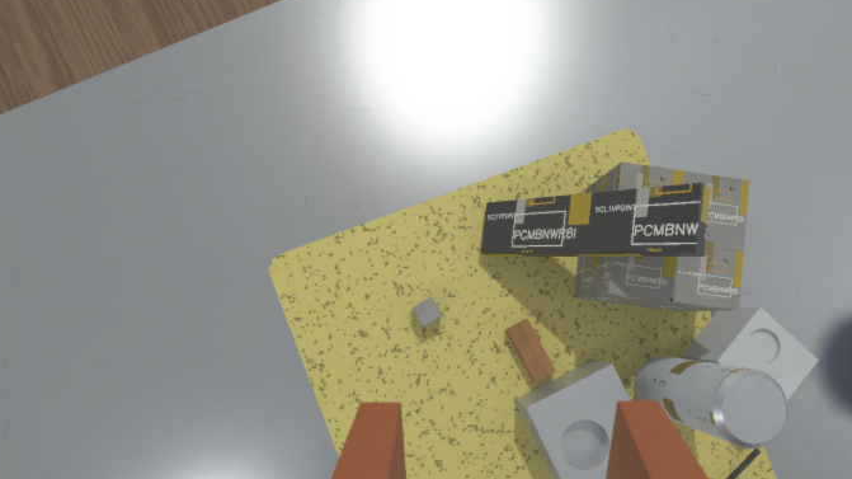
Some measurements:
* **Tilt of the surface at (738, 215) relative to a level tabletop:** 0°
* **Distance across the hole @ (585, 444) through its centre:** 4 cm
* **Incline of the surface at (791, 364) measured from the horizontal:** 0°
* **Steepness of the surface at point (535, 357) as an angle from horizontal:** 0°
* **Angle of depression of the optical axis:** 81°
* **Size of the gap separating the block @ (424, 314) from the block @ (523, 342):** 6 cm
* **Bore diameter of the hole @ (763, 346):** 3 cm
